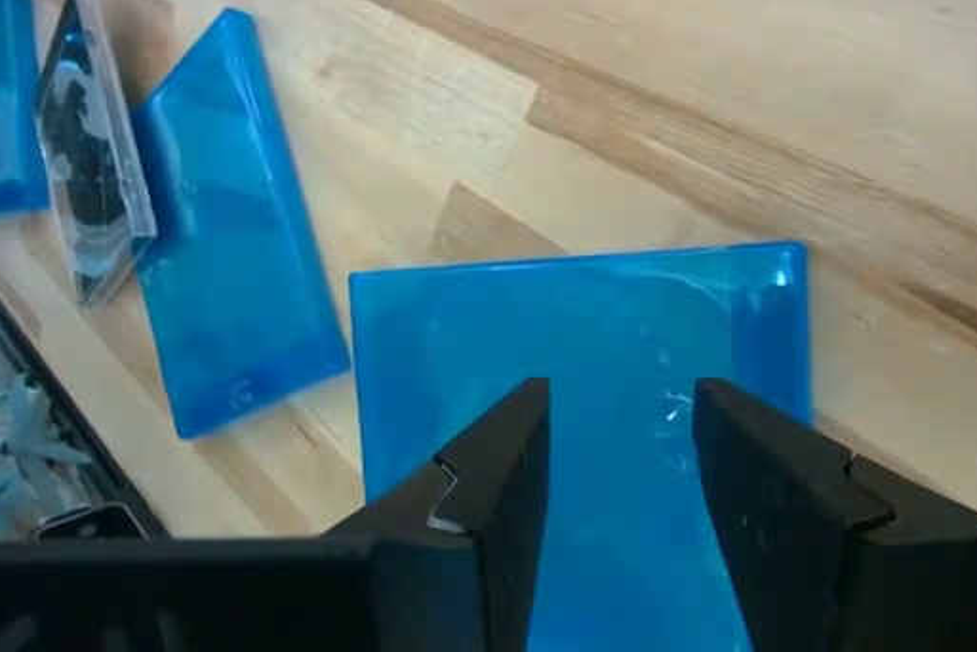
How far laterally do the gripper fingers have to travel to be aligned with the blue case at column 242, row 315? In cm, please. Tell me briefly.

Estimate: 17 centimetres left.

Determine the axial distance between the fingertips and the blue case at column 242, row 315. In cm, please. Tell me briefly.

Roughly 17 centimetres ahead of the tips.

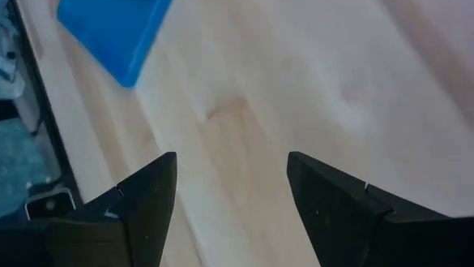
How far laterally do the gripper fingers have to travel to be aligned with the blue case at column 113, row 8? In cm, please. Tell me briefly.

Estimate: 10 centimetres left.

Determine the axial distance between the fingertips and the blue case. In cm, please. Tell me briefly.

Roughly 16 centimetres ahead of the tips.

